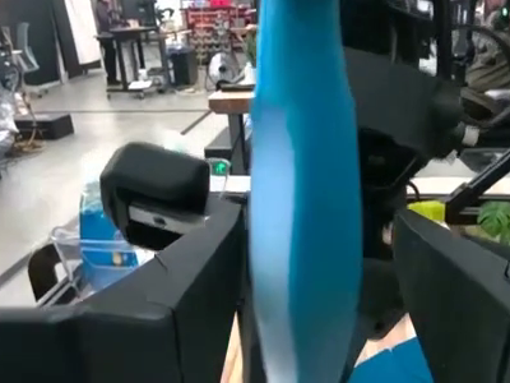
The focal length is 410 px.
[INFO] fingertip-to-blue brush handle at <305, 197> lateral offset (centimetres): left: 0.7
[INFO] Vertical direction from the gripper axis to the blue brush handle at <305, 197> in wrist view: up
